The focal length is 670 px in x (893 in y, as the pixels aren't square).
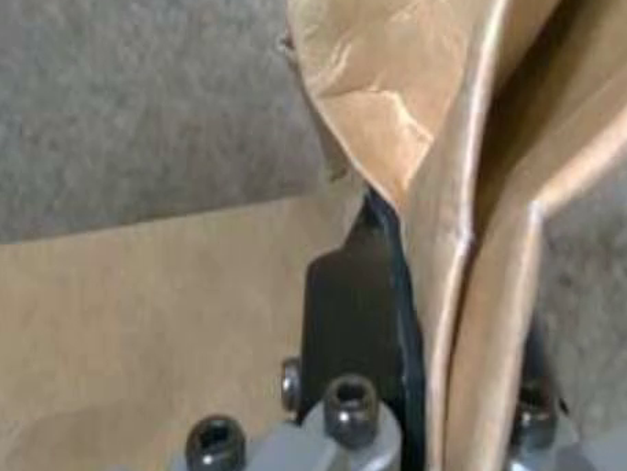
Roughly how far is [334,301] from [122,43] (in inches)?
4.62

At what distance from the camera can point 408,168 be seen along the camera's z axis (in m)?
0.14

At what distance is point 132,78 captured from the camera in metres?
0.20

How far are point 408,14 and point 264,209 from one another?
0.204 feet

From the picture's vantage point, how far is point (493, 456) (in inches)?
3.71

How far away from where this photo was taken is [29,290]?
0.19m

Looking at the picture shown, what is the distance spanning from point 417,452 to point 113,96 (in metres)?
0.14

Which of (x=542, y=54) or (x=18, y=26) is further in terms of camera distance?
(x=18, y=26)

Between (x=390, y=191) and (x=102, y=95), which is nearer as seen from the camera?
(x=390, y=191)

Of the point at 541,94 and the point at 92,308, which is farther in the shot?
the point at 92,308

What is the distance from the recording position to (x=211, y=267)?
18.0cm

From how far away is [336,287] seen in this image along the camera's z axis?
0.406 feet

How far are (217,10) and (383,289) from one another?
10.8cm

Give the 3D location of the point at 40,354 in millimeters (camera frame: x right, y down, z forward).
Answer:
(-73, 24, 184)

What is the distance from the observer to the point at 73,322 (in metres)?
0.18

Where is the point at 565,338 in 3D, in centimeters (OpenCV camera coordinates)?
(6.2, 1.9, 15.9)

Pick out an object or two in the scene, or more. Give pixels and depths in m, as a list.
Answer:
- paper bag (543, 37): 0.111 m

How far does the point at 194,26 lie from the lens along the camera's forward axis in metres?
0.20
